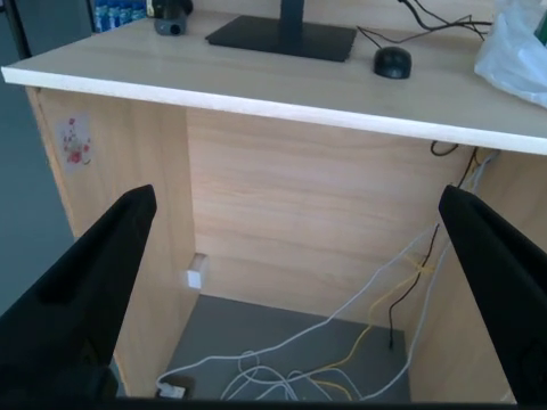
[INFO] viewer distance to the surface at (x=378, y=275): 1108 mm
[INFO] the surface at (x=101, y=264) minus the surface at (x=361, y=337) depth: -1095 mm
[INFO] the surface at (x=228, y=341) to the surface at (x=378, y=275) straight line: 516 mm
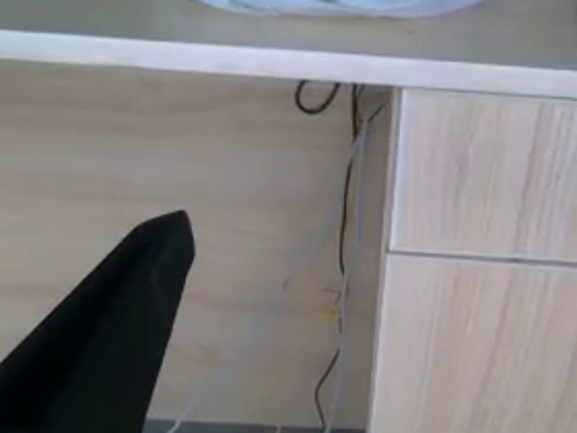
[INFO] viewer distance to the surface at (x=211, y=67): 429 mm
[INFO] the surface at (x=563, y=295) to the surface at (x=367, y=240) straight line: 536 mm
